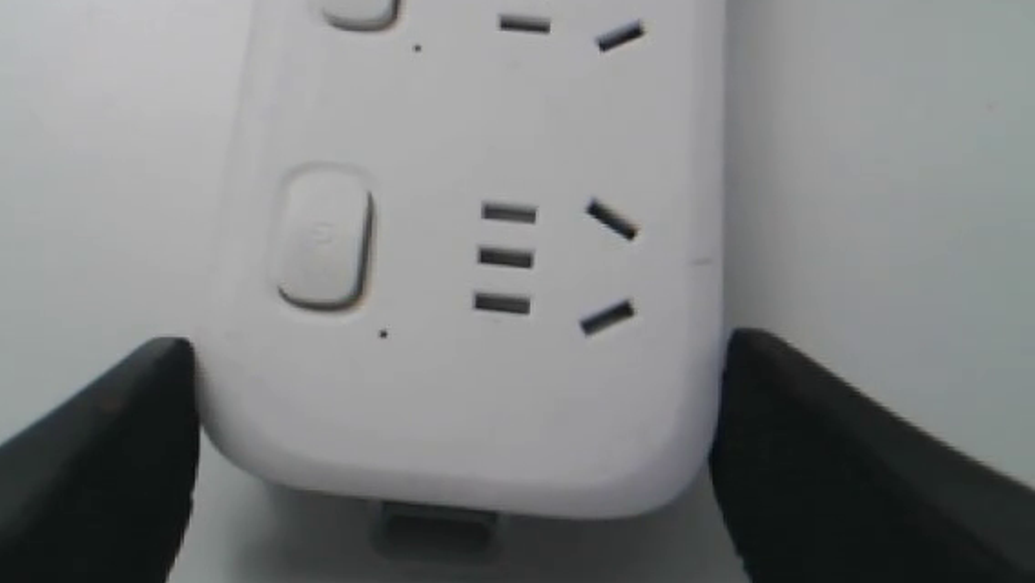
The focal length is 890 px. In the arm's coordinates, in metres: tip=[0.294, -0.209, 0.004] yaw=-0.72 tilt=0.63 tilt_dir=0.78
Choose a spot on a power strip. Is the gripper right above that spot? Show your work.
Power strip: at (465, 301)
Going straight down, the gripper lands at: (460, 435)
Error right in the image ≈ 0.000 m
Error up in the image ≈ 0.014 m
Image right, in the arm's axes = (cos(yaw), sin(yaw)) = (cos(-0.72), sin(-0.72)) = (0.752, -0.659)
Image up, in the arm's axes = (-sin(yaw), cos(yaw)) = (0.659, 0.752)
Move = error right × image right + error up × image up = 0.000 × (0.752, -0.659) + 0.014 × (0.659, 0.752) = (0.009, 0.011) m
Target = tip + move = (0.294, -0.209) + (0.009, 0.011) = (0.303, -0.198) m
Length of the move = √(0.009² + 0.011²) = 0.014 m
Lined up (within 0.02 m)? 0.014 < 0.02, so yes
